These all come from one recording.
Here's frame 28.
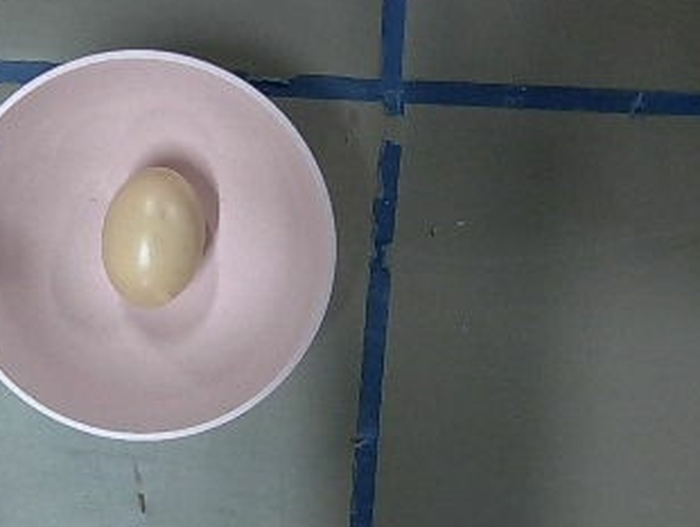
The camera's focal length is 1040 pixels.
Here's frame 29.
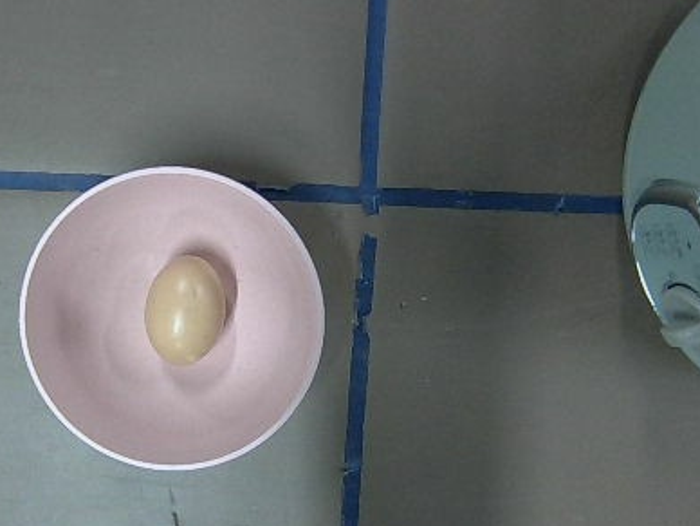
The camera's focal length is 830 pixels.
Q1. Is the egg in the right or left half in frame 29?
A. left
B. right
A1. A. left

